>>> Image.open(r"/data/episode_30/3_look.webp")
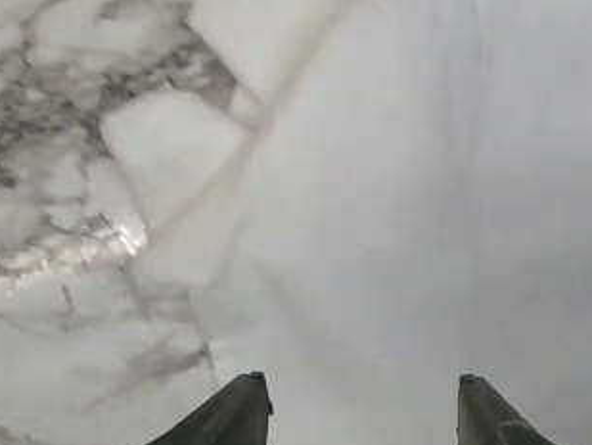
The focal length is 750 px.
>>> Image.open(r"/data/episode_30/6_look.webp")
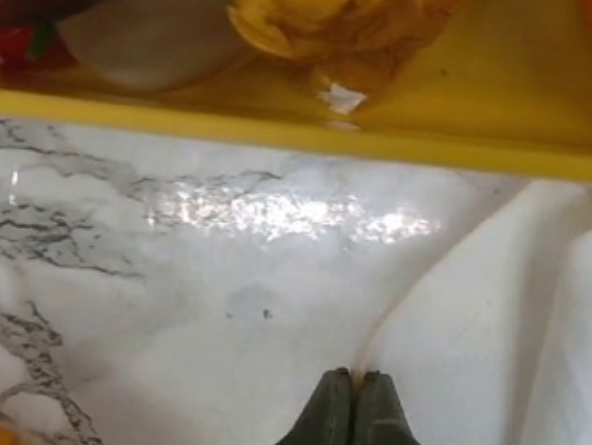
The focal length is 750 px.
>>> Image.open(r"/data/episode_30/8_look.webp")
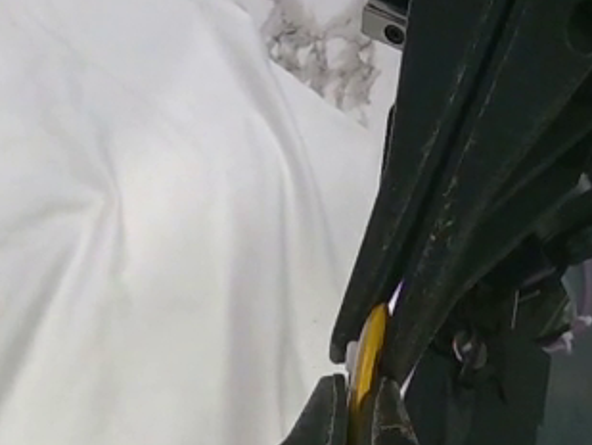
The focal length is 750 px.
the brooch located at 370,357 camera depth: 14.4cm.
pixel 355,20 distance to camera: 67.5cm.
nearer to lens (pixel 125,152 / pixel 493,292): Pixel 125,152.
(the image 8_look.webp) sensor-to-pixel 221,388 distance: 42.3cm.
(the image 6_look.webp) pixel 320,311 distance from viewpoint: 17.7cm.
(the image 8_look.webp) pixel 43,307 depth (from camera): 40.1cm.
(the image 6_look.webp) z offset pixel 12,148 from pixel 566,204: 4.0cm.
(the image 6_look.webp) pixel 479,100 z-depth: 16.4cm.
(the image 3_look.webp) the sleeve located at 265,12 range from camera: 29.9cm.
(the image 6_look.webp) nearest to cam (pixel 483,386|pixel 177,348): Pixel 483,386.
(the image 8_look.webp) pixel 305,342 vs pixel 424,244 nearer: Pixel 424,244.
